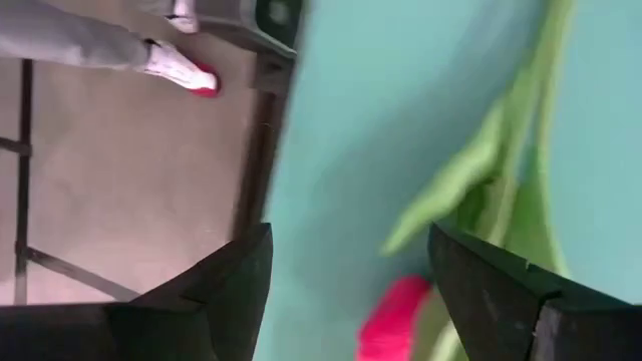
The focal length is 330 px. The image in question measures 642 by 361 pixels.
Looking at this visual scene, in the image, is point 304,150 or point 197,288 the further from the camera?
point 304,150

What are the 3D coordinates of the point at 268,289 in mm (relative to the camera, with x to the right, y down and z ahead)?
(-17, 32, 96)

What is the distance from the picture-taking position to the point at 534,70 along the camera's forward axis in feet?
0.411

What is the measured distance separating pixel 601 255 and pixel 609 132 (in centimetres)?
5.2

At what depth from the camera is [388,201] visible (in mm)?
159

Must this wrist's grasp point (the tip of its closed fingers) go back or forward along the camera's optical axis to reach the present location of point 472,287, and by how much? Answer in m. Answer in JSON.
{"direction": "back", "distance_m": 0.029}

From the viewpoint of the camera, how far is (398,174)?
15.5cm

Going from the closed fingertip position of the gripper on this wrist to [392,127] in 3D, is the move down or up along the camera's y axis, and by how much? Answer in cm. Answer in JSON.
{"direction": "up", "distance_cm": 4.4}

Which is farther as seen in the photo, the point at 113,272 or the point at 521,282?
the point at 113,272

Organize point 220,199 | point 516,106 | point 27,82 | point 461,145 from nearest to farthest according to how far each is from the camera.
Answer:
1. point 516,106
2. point 461,145
3. point 220,199
4. point 27,82

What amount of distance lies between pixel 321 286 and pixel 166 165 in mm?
856

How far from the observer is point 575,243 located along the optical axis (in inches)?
5.49

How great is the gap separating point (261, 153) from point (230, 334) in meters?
0.116

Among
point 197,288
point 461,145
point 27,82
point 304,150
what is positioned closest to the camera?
point 197,288

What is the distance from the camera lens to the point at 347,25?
15.2 centimetres

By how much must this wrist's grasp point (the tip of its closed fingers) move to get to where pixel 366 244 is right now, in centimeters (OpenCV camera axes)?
(0.9, 1.3, 5.6)

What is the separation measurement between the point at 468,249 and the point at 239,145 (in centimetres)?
80.5

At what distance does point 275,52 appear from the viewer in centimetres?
14.6

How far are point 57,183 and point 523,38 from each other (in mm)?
1297

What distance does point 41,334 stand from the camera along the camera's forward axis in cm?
3.5

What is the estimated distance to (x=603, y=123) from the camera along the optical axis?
13.0cm

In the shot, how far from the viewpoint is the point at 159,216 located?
929 millimetres

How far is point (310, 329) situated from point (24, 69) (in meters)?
1.312

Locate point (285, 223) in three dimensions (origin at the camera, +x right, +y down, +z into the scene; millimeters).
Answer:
(-23, 22, 175)

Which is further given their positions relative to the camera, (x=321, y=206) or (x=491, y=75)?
(x=321, y=206)

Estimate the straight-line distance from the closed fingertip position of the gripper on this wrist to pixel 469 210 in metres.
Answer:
0.054

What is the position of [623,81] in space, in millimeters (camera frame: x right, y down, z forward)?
(116, -39, 127)
